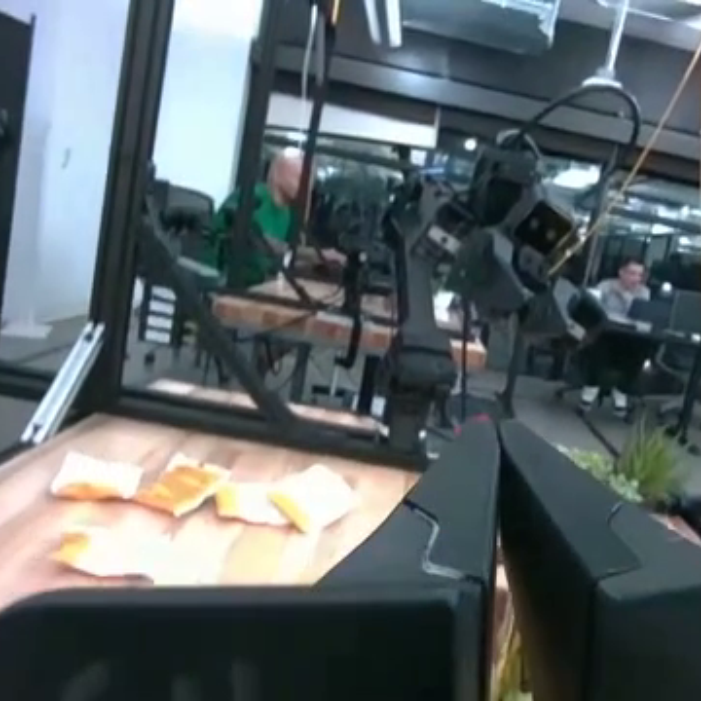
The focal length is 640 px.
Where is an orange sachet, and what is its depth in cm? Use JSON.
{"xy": [187, 483], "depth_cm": 58.7}
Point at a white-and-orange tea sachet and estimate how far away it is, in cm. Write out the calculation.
Pixel: (92, 479)
Edges: (59, 473), (137, 490)
Size in the image = √((137 − 59)² + (490 − 473)²) = 80 px
True size ≈ 7.4 cm
Depth = focal length × true size ÷ size in the image = 640 × 7.4 ÷ 80 = 59.2 cm
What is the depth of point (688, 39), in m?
4.221
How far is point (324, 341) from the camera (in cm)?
172.1
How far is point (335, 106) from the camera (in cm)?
419.5
